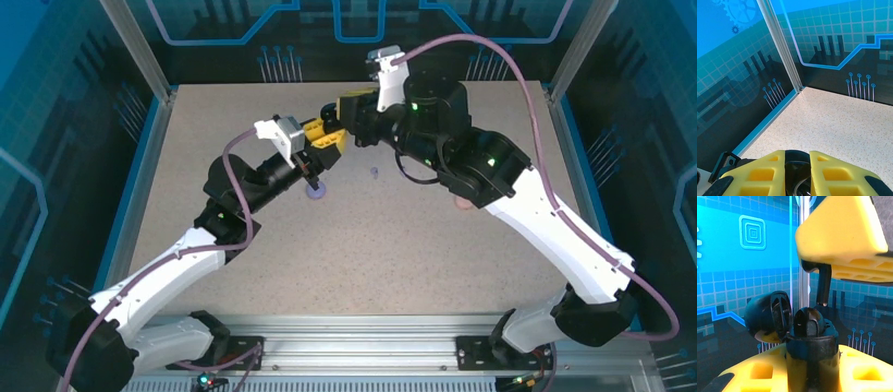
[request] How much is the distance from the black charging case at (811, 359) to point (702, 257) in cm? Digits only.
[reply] 56.7
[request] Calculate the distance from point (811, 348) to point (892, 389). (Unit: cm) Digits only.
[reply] 3.0
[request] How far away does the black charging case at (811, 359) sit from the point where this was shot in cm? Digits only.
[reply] 6.3
